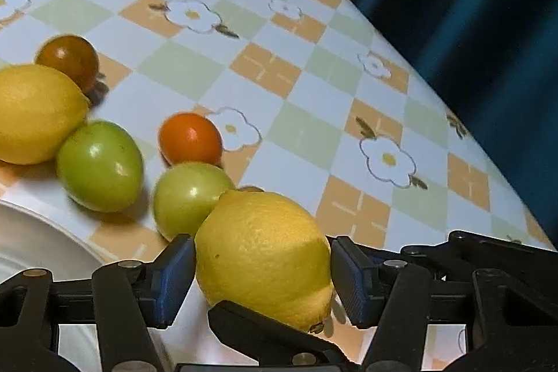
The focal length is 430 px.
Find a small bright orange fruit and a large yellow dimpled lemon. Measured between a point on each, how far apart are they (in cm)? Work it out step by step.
Small bright orange fruit: pixel (190, 137), depth ≈ 25.1 cm
Large yellow dimpled lemon: pixel (263, 255), depth ≈ 14.5 cm
Difference across the image ≈ 5.9 cm
Depth difference = 25.1 - 14.5 = 10.6 cm
Straight-line distance = sqrt(difference across the image^2 + depth difference^2) = sqrt(5.9^2 + 10.6^2) = 12.1 cm
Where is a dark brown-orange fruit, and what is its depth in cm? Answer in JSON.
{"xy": [67, 56], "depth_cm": 24.4}
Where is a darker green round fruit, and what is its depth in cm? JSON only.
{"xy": [101, 166], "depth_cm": 20.5}
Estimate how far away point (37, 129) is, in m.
0.201
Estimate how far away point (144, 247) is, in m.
0.226
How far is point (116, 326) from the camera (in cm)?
7.4
